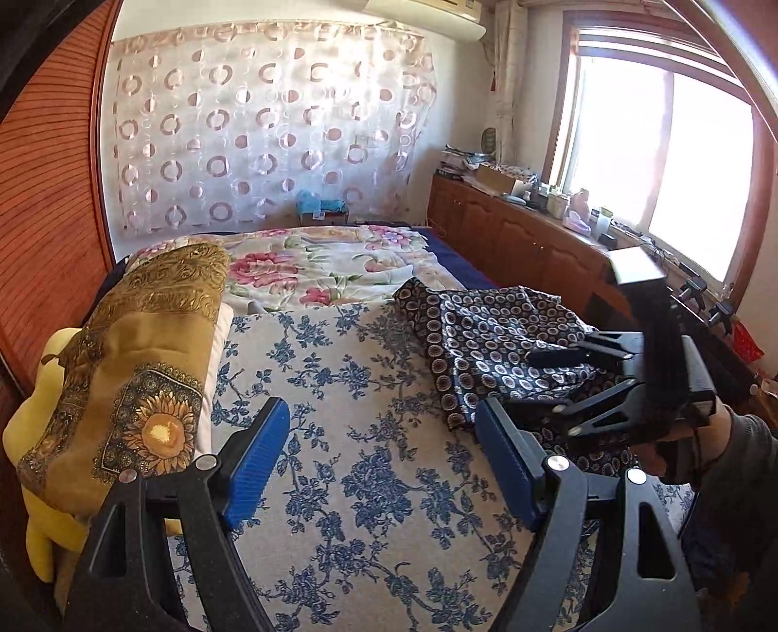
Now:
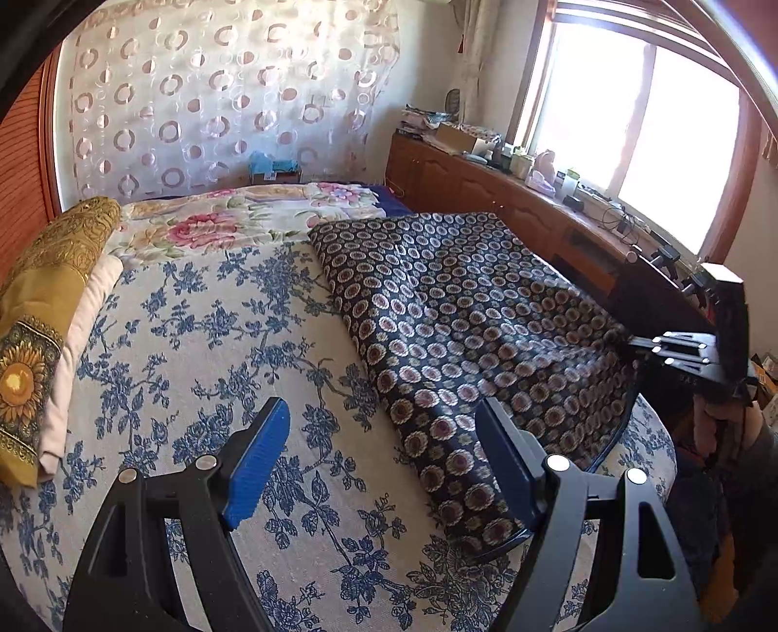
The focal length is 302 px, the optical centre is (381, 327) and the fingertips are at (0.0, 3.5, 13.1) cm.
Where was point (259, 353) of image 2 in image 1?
[399, 402]
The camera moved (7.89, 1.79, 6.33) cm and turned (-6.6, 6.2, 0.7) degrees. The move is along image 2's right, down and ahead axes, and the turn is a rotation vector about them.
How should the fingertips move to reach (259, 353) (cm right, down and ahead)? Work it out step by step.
Same point in image 1: (399, 402)
Lens distortion: too large to triangulate
Estimated depth ~ 21.2 cm
Right of the camera ~ -9.1 cm
Down from the camera ~ 1.9 cm
Offset = (right, down, depth) - fingertips = (-9.1, 1.9, 21.2) - (0.0, 3.5, 13.1) = (-9.1, -1.6, 8.1) cm
If I closed now, would that point be between the fingertips? no
